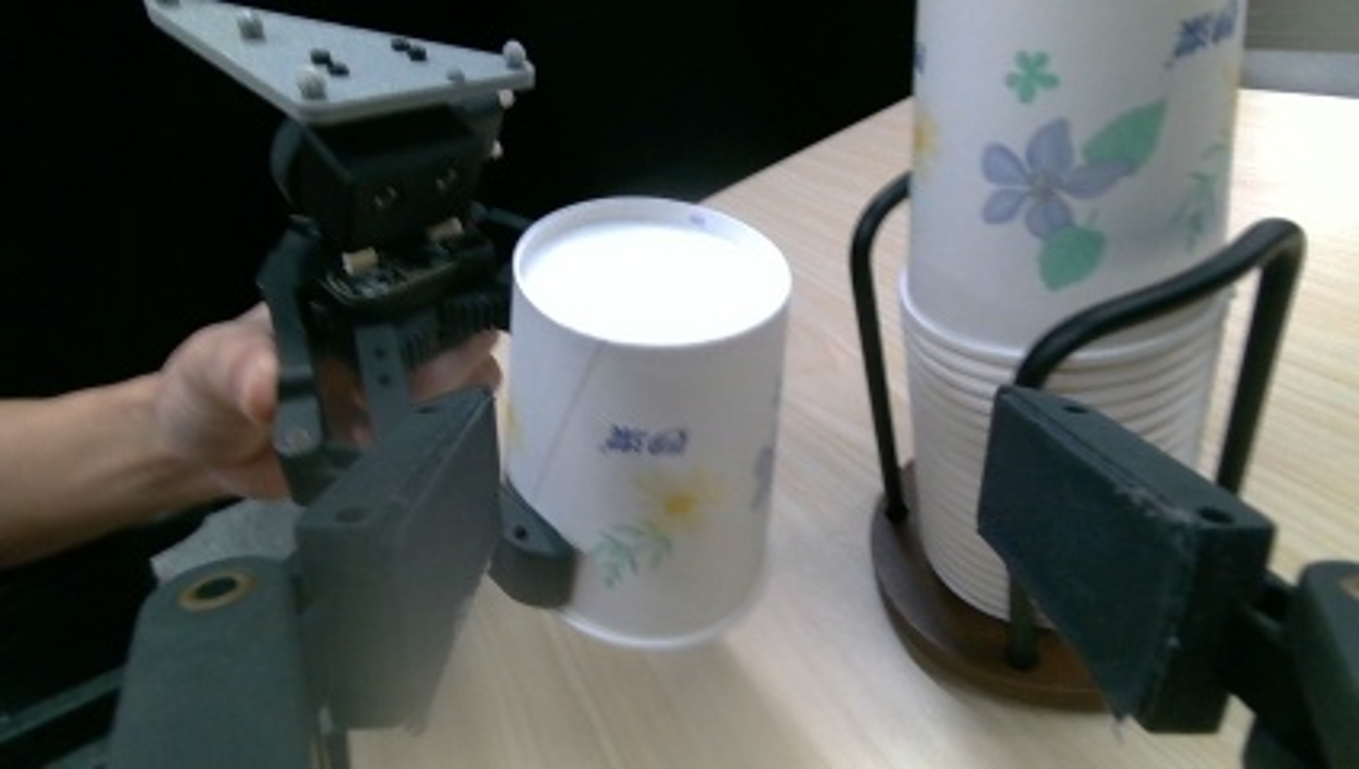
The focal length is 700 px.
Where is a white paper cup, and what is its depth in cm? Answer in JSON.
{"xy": [652, 283], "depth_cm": 13.2}
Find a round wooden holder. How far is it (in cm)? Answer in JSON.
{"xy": [956, 636], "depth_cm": 20.7}
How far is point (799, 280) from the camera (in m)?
0.412
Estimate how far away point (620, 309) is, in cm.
12.4
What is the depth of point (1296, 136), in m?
0.380
